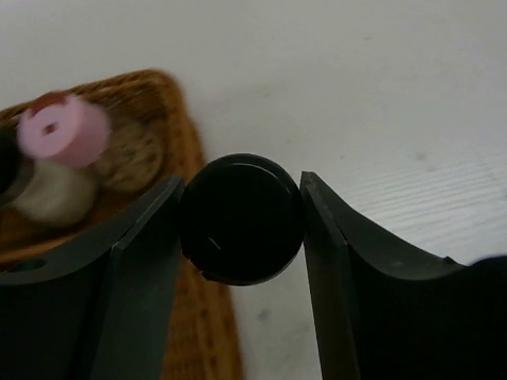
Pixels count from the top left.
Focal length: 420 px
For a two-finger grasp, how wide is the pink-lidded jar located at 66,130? 4.5 centimetres
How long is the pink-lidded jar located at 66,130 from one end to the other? 11.5 centimetres
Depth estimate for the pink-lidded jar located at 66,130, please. 26.8 centimetres
